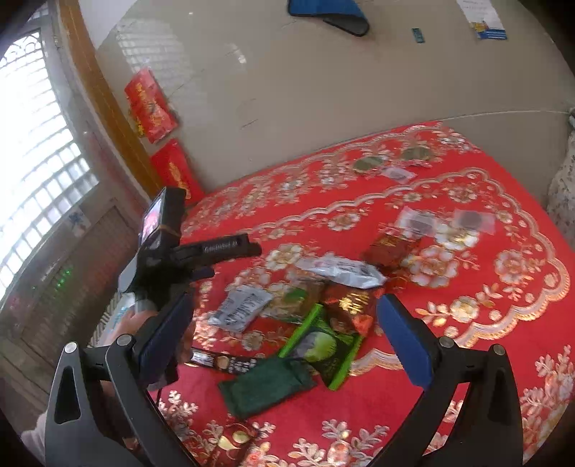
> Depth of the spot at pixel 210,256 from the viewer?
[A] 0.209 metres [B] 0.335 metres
A
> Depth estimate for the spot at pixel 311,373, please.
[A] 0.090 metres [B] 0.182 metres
B
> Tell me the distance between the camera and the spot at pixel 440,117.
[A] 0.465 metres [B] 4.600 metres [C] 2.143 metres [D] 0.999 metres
A
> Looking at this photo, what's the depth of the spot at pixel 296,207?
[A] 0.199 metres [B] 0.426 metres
B
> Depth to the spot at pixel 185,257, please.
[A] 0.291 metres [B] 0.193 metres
B
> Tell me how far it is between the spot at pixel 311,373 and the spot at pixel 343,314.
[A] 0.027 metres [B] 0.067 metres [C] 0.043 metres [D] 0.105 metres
B
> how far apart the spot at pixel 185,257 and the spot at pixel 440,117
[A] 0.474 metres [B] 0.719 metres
B
